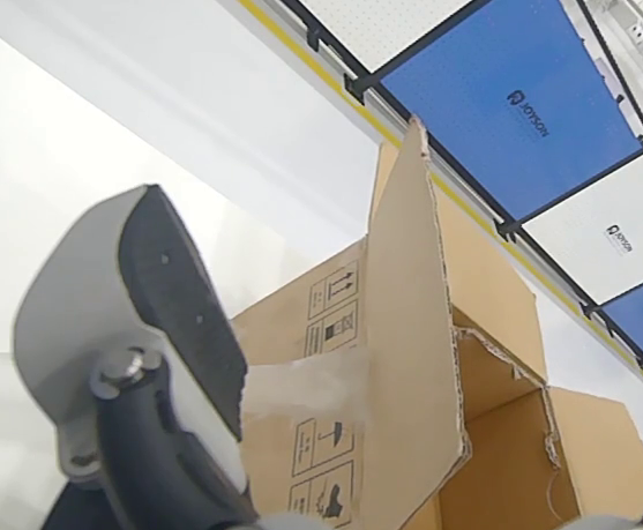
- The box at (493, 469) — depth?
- 58 cm.
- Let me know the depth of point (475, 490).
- 59 cm.
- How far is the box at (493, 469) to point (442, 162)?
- 260 cm.
